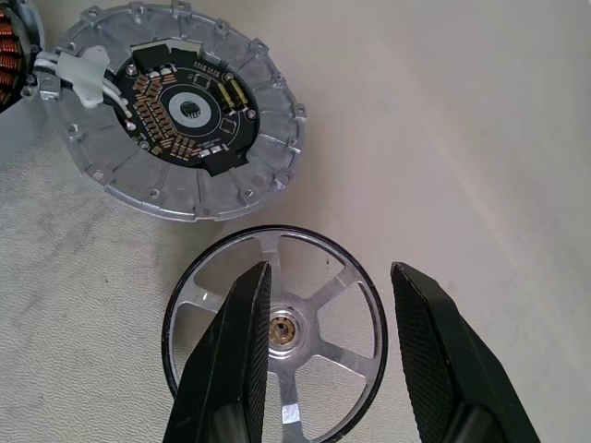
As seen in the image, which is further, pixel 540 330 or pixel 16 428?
pixel 540 330

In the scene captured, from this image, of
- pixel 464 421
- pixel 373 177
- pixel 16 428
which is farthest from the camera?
pixel 373 177

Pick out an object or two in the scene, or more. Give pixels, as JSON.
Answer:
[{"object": "rotor", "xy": [274, 335]}]

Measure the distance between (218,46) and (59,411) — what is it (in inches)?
5.54

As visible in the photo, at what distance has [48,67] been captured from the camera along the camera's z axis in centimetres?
11.2

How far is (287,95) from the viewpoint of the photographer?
5.93 inches

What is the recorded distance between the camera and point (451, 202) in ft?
0.762

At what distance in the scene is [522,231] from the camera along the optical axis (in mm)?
265

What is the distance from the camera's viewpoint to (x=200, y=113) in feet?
0.453

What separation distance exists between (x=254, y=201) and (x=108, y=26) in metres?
0.079

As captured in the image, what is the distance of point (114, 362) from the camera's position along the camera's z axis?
0.124m

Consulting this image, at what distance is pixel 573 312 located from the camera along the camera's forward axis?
26.9 cm

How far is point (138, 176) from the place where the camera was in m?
0.120

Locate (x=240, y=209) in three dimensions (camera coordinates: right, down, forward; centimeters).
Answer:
(-1.8, -0.4, 13.1)

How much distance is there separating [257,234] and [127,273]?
0.050 meters

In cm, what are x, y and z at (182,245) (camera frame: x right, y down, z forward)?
(-4.2, 0.9, 14.2)

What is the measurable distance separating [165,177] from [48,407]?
0.269 ft

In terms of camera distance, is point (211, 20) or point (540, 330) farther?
point (540, 330)
